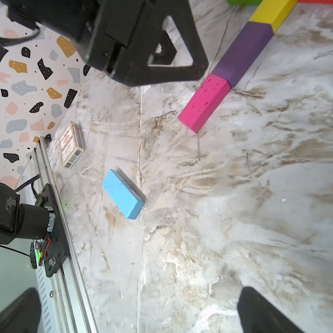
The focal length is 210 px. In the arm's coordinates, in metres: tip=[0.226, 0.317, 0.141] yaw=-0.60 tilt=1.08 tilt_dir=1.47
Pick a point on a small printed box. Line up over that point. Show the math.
Small printed box: at (71, 145)
Going straight down, the gripper lands at: (236, 291)
Error right in the picture ≈ -0.284 m
Error up in the picture ≈ 0.249 m
Picture right, in the arm's axes = (cos(yaw), sin(yaw)) = (cos(-0.60), sin(-0.60)) = (0.825, -0.565)
Picture up, in the arm's axes = (-sin(yaw), cos(yaw)) = (0.565, 0.825)
Move = error right × picture right + error up × picture up = -0.284 × (0.825, -0.565) + 0.249 × (0.565, 0.825) = (-0.094, 0.366) m
Goal = tip + move = (0.226, 0.317) + (-0.094, 0.366) = (0.132, 0.683) m
Length of the move = √((-0.094)² + 0.366²) = 0.378 m
Lined up before the move (within 0.02 m)? 0.378 ≥ 0.02, so no
